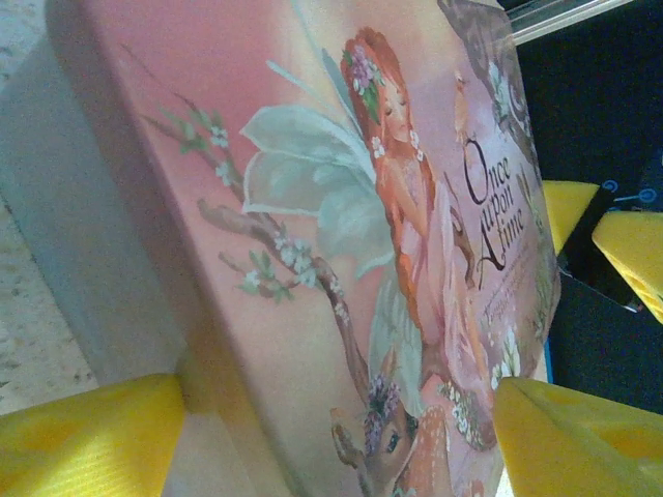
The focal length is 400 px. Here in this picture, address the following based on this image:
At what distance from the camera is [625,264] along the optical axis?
0.575 ft

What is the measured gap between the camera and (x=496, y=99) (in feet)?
0.629

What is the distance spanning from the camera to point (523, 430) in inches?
3.14

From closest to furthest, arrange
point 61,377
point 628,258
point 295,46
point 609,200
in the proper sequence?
point 295,46, point 61,377, point 628,258, point 609,200

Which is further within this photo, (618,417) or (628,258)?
(628,258)

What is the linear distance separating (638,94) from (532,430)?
620 mm

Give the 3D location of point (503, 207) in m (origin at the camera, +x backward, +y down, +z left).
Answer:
(-0.179, -0.018, -0.077)

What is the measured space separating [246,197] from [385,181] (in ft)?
0.152

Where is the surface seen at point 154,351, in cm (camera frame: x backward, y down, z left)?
(-9.1, 2.3, 4.0)

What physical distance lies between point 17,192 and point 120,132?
0.206ft

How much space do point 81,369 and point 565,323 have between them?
2.082ft

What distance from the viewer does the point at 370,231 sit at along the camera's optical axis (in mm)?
100

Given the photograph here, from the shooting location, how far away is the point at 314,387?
0.081m

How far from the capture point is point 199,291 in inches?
2.70

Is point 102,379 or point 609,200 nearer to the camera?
point 102,379

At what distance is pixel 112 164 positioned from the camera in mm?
71

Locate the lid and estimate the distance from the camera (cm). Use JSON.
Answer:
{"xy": [311, 239], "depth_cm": 8.4}

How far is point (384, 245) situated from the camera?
10.4 centimetres
